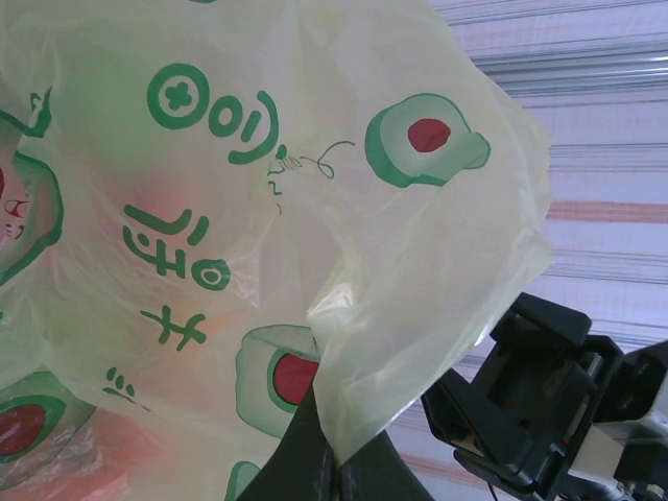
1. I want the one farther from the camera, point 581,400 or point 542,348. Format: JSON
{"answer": "point 542,348"}
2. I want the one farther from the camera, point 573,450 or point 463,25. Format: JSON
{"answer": "point 463,25"}
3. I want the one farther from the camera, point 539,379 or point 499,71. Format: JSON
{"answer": "point 499,71"}
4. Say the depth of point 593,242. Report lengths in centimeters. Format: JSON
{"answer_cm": 72.3}
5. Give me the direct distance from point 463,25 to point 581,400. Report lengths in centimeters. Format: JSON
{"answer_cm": 62.2}
